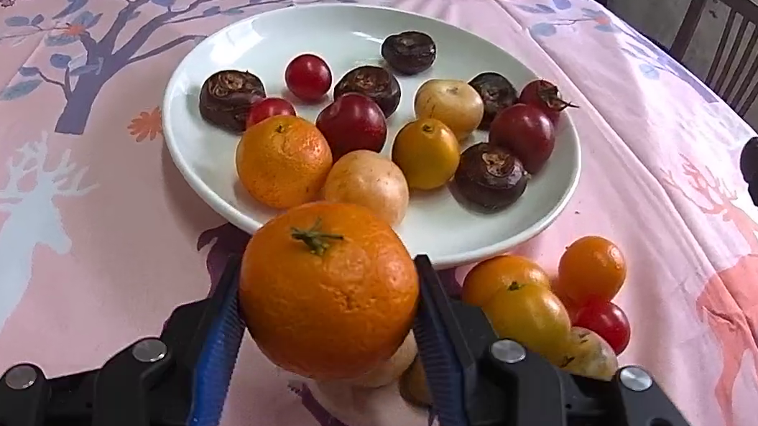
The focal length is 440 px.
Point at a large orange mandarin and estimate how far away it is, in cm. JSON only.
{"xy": [327, 286], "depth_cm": 9.1}
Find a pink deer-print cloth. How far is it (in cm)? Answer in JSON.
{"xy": [16, 215], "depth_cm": 20.8}
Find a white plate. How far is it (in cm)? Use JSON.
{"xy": [347, 34], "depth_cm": 35.5}
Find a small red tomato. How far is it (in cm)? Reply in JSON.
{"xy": [307, 75], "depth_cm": 28.2}
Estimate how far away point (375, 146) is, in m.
0.234
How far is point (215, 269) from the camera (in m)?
0.203
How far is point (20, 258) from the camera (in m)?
0.189
